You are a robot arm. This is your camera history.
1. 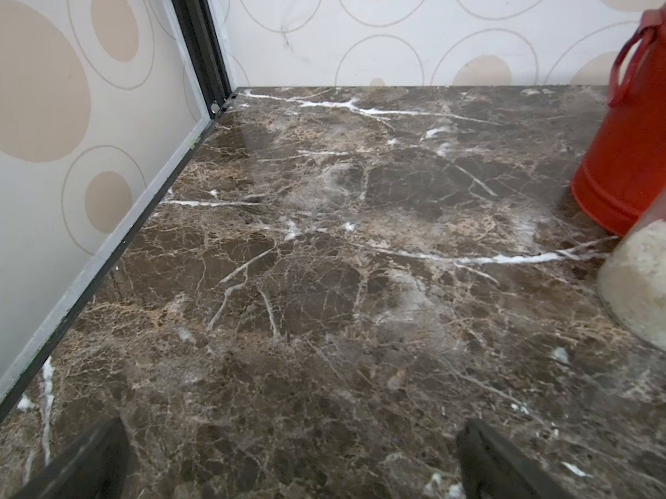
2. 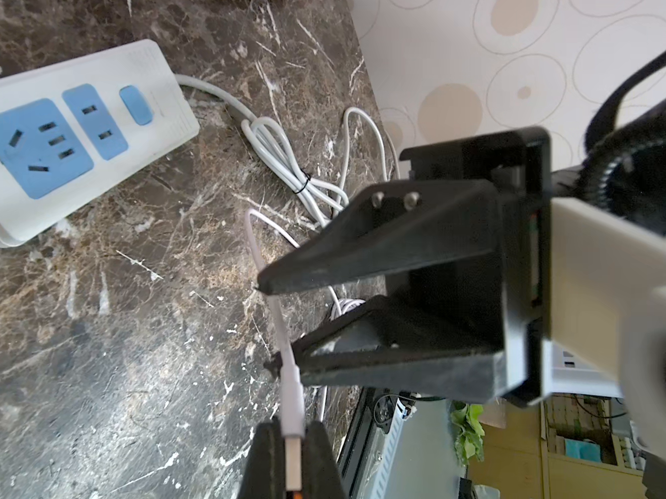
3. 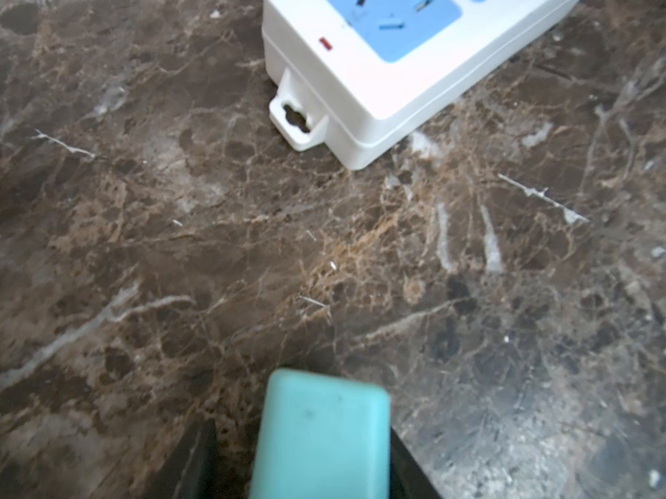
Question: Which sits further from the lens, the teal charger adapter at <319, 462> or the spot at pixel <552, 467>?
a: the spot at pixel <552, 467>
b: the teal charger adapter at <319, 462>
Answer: a

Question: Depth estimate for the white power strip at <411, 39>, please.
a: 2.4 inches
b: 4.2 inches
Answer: b

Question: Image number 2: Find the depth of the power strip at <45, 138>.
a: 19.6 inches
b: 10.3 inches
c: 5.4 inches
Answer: c

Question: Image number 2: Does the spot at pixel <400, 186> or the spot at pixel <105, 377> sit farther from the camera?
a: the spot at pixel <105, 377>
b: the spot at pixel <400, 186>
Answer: a

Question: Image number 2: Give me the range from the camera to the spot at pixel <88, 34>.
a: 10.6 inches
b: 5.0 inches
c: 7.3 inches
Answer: c

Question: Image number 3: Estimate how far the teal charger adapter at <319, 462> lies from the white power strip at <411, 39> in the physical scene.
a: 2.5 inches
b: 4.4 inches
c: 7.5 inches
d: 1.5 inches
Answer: b

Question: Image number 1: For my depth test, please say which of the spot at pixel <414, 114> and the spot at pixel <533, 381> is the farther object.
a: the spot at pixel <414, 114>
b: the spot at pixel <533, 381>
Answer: a

